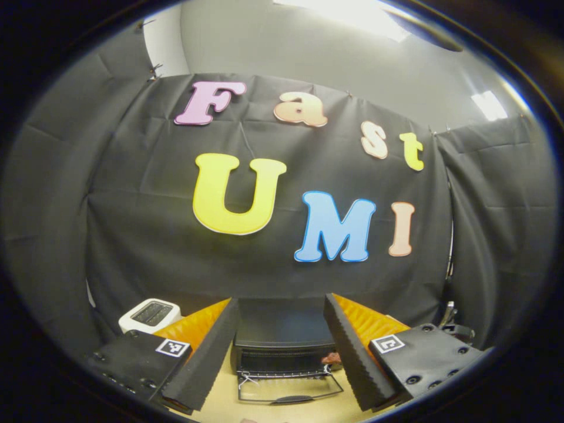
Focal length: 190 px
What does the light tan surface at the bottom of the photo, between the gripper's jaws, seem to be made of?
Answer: It seems to be made of wood or a wood-look board.
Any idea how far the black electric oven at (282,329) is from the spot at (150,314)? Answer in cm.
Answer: 38.7 cm
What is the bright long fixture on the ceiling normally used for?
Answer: Lighting the room
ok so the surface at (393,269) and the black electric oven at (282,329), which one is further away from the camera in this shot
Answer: the surface at (393,269)
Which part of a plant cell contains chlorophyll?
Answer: The chloroplasts
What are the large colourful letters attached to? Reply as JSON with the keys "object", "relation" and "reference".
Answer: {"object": "colourful letters", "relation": "on", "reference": "black backdrop"}
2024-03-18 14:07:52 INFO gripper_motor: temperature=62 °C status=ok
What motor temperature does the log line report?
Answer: The log line reports a motor temperature of 62 °C.
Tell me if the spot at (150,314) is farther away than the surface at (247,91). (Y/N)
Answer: N
